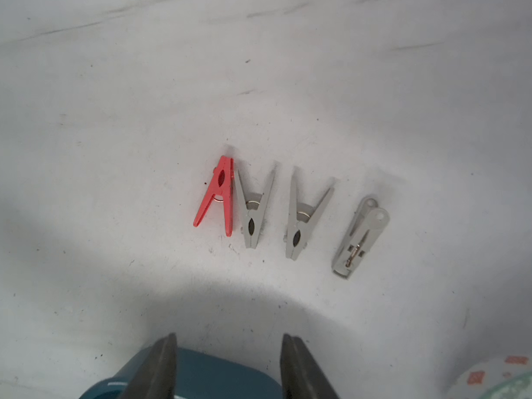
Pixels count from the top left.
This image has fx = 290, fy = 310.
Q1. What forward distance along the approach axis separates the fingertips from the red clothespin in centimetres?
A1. 13.3 centimetres

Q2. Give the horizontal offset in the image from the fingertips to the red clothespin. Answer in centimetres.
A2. left 0.9 centimetres

